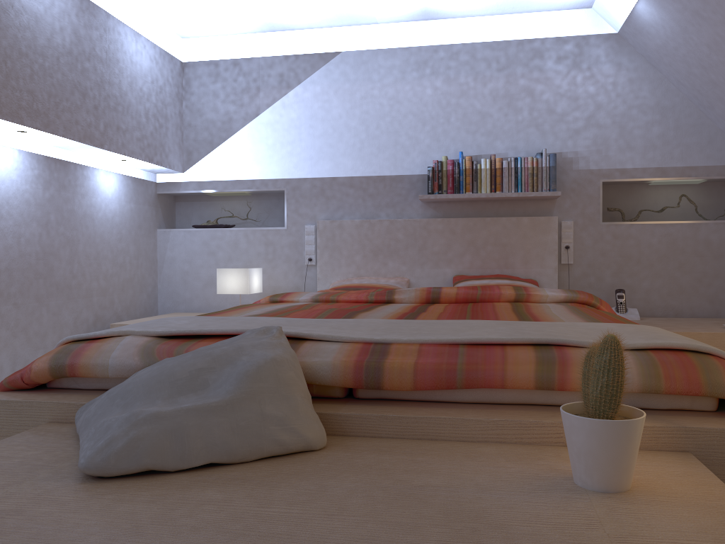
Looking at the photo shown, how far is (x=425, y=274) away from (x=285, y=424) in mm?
3097

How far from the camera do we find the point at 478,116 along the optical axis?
171 inches

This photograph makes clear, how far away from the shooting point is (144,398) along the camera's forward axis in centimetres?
133

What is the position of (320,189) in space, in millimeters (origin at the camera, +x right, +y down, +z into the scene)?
(-305, -598, 4553)

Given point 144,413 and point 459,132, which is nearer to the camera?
point 144,413

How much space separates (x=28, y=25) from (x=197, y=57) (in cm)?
170

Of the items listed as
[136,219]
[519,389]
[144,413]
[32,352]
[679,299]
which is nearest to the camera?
[144,413]

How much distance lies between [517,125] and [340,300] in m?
1.88

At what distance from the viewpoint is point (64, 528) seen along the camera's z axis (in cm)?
95

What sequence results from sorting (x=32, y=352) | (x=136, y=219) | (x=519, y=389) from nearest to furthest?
1. (x=519, y=389)
2. (x=32, y=352)
3. (x=136, y=219)

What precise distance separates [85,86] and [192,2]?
98 cm

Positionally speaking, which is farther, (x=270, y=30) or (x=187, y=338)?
(x=270, y=30)

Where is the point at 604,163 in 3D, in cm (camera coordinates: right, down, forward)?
(161, -73, 419)

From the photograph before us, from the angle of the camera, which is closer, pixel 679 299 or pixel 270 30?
pixel 679 299

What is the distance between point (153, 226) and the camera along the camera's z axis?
186 inches

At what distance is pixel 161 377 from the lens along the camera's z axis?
4.52ft

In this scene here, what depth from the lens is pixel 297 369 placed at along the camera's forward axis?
1.44 m

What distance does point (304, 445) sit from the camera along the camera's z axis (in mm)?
1307

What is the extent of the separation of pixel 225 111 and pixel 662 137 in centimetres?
305

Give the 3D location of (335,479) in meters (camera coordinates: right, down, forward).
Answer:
(-0.05, 0.38, 1.16)

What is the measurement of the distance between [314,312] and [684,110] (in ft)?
10.0

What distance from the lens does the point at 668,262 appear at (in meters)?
4.13

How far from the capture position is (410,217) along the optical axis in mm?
4435
